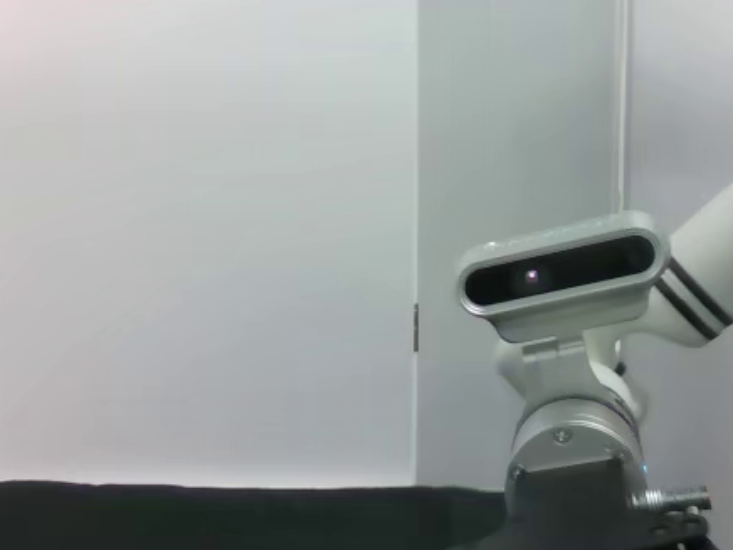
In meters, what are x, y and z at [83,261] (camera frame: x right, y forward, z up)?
(-0.242, 0.887, 0.012)

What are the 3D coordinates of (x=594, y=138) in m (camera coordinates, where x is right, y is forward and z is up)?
(0.203, 0.907, 0.122)

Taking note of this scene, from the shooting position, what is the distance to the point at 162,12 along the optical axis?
2.868ft

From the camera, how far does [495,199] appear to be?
90.5 cm

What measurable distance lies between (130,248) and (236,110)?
15.0 centimetres

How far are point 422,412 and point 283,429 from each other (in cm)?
12.4

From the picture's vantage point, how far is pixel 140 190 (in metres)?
0.884

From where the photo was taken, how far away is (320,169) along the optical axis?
891 millimetres

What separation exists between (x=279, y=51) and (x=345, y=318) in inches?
9.43

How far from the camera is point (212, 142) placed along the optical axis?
0.884 metres

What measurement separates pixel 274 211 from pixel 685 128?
379mm

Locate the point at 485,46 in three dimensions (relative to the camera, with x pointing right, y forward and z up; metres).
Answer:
(0.104, 0.896, 0.202)

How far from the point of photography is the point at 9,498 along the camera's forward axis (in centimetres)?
85.4

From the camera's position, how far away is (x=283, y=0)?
2.884 ft

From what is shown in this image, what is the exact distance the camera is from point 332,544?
2.499 feet

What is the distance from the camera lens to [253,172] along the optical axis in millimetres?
888

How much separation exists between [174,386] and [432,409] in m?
0.227

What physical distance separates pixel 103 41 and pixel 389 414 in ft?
1.329
